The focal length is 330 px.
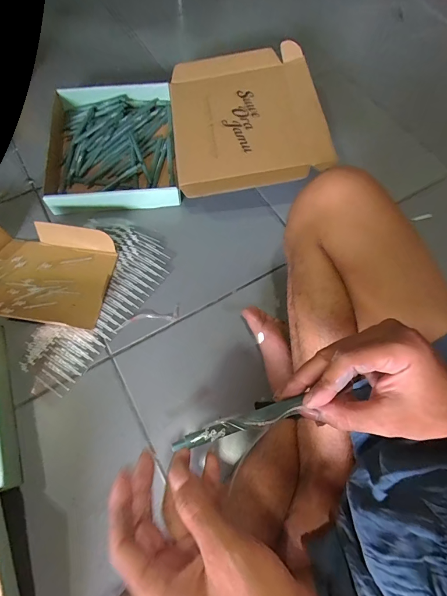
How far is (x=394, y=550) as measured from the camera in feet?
1.025

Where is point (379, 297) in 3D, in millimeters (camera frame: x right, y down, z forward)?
(176, -1, 377)

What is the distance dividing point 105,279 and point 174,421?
0.275m

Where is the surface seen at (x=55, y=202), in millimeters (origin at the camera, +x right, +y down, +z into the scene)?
(-314, -178, 624)

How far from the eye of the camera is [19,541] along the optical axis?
0.442m

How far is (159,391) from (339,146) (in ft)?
3.043

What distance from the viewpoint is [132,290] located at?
0.602 metres

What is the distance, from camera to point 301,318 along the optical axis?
41.6cm

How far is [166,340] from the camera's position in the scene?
1.831 feet

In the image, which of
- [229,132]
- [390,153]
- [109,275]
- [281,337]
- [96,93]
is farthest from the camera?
[390,153]

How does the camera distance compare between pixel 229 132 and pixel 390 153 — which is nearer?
pixel 229 132

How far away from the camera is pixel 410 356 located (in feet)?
0.734

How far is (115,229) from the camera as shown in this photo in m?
0.647

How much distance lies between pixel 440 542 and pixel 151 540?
270 millimetres

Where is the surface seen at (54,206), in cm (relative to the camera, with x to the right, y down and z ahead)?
(-31.9, -17.3, 63.0)

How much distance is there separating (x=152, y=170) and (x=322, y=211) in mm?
424

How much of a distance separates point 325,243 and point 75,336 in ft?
1.401

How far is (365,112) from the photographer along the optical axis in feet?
2.840

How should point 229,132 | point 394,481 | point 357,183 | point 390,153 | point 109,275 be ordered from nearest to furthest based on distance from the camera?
1. point 394,481
2. point 357,183
3. point 109,275
4. point 229,132
5. point 390,153

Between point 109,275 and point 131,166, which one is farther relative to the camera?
point 131,166

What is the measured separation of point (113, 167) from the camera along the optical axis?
0.688m

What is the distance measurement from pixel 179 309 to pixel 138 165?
0.324 meters

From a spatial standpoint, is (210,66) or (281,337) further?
(210,66)
